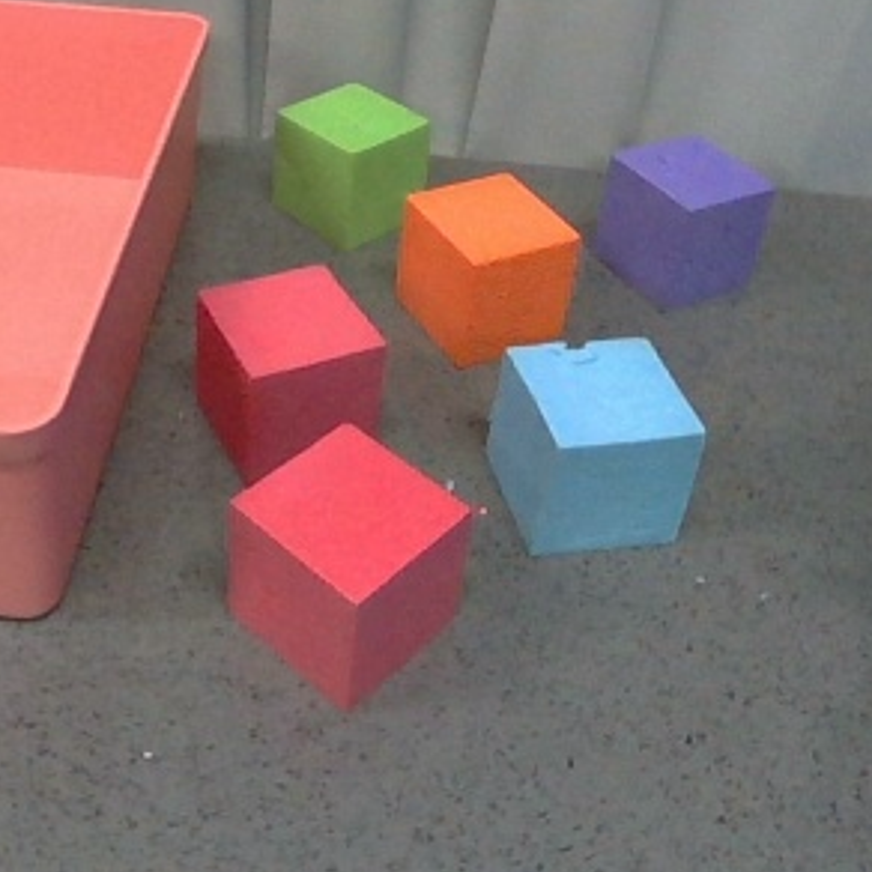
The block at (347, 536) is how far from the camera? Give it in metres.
0.392 m
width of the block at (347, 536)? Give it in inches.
3.3 in
